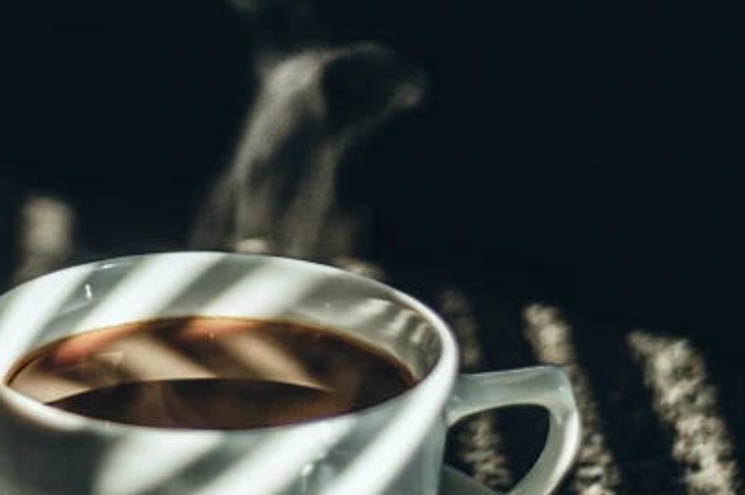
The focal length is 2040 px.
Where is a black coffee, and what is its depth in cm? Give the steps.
Position in the image: (211, 373)
Edges: (6, 376), (412, 376)
Apparent size = 412 - 6 = 406 px
Real size ≈ 8.7 cm
Depth = focal length * real size / apparent size = 2040 * 8.7 / 406 = 43.7 cm
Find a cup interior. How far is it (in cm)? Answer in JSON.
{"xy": [203, 296], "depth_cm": 45.8}
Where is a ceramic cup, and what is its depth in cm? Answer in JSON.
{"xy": [230, 492], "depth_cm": 37.2}
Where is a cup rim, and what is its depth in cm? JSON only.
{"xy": [151, 432], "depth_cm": 36.9}
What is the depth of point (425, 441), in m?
0.391
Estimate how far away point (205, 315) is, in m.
0.459
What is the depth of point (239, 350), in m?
0.447
